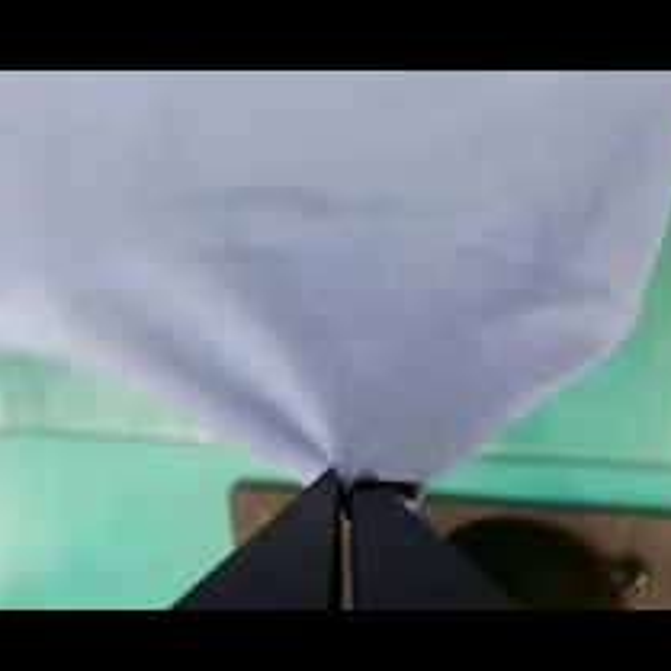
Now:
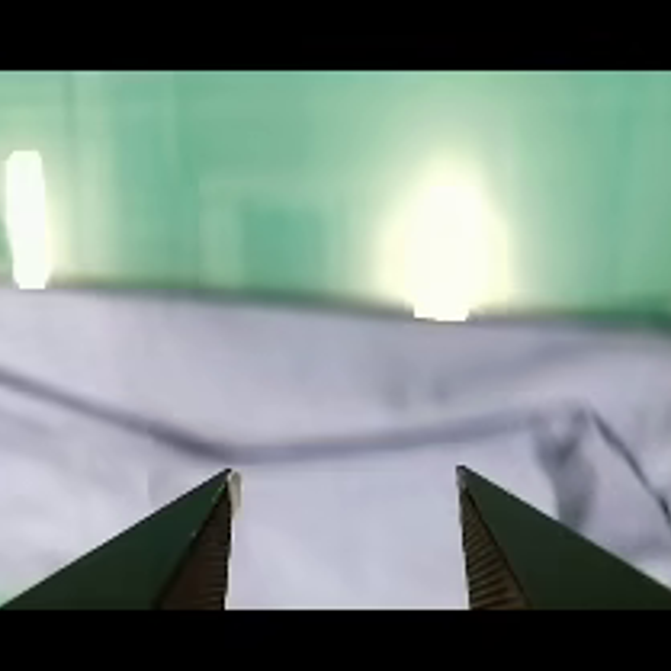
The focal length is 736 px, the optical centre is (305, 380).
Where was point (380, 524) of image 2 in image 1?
out of view
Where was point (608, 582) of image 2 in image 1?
on the gripper
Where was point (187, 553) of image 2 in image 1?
on the gripper
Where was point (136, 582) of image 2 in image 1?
on the gripper
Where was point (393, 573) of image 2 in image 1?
out of view
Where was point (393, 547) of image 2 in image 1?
out of view
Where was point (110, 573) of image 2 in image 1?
on the gripper
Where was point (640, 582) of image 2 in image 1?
on the gripper
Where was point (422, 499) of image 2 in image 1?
out of view
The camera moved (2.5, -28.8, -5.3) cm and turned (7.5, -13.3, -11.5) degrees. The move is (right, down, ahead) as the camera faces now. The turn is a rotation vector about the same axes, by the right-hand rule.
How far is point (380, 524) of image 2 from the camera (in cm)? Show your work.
Match in image 1: out of view, so can't triangulate
Estimated depth ≈ 32.4 cm
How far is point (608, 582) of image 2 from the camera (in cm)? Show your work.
Match in image 1: it moves with the camera, so can't triangulate
Estimated depth ≈ 10.9 cm
